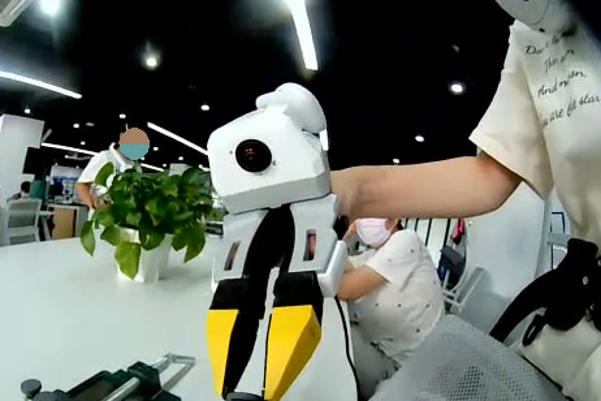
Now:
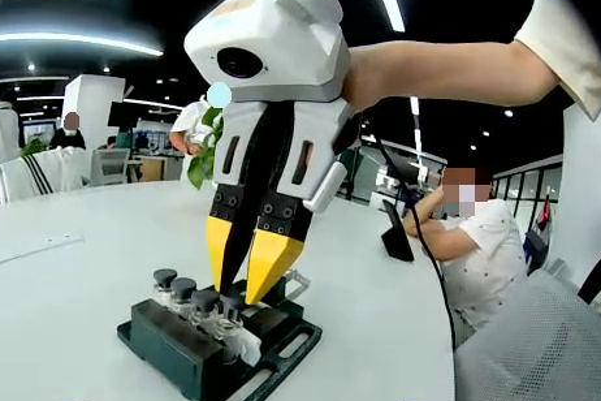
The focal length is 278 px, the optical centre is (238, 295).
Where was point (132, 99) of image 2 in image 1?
[49, 143]
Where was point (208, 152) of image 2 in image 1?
[101, 215]
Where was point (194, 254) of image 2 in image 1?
[81, 335]
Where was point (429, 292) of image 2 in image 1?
[333, 342]
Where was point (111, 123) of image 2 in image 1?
[26, 170]
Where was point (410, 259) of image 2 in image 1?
hidden
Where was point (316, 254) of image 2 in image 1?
hidden
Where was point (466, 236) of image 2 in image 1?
[374, 273]
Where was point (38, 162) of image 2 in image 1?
out of view
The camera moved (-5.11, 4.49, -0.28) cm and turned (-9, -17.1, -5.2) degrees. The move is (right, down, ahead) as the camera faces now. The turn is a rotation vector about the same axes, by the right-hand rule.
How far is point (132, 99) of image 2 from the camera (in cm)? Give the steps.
In image 1: (49, 143)
Lens distortion: too large to triangulate
Depth by eye ≈ 443.9 cm
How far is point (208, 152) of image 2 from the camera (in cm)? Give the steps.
In image 1: (101, 215)
Lens distortion: too large to triangulate
Depth by eye ≈ 62.5 cm
